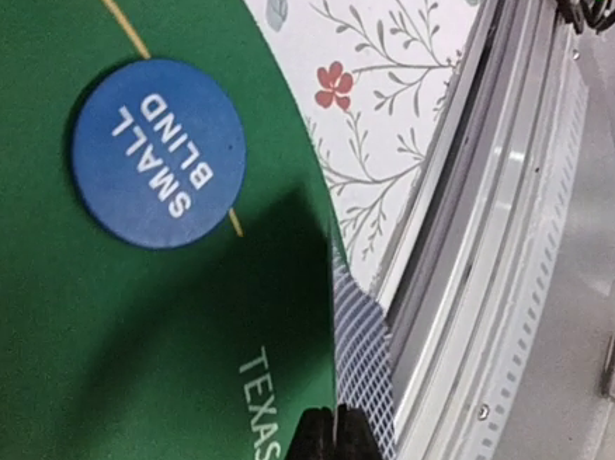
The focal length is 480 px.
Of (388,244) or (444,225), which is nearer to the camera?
(388,244)

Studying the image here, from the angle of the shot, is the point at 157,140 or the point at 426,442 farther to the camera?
the point at 426,442

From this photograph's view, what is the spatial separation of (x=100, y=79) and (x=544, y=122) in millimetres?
274

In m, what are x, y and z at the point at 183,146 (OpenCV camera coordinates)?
(-0.032, -0.021, 0.118)

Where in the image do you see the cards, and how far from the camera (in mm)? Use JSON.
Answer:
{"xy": [368, 368], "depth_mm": 126}

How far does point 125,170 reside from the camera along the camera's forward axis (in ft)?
0.356

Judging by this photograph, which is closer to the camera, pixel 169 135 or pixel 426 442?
pixel 169 135

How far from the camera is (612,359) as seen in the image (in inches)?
18.98

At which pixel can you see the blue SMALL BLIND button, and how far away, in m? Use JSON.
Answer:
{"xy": [159, 153], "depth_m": 0.113}

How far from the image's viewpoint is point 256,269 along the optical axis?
0.141 meters

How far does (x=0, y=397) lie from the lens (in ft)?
0.307

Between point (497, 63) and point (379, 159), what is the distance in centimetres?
12.1

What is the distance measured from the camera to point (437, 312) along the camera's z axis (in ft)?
0.697

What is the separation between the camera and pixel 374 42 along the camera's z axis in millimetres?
170

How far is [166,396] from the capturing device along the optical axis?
0.406 ft

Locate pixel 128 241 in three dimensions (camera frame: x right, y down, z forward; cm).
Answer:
(-4.4, 0.3, 11.2)

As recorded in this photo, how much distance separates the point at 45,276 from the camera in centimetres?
10.1

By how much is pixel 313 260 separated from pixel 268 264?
18mm

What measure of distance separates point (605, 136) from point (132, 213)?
45.1 cm
